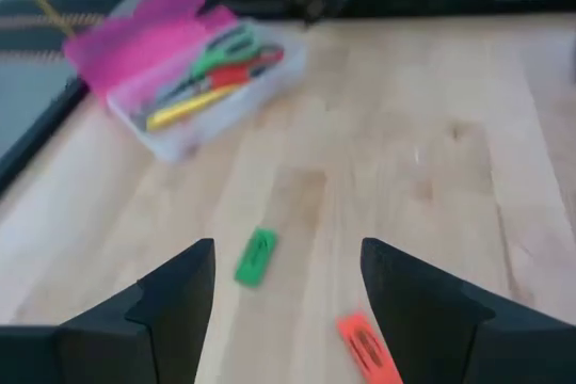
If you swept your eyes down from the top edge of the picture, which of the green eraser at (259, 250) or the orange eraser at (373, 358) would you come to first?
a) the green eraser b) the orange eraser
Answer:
a)
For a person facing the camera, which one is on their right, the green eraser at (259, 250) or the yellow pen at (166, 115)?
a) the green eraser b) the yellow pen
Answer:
b)
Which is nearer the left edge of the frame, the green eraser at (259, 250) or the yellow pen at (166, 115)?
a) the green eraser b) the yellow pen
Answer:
b)
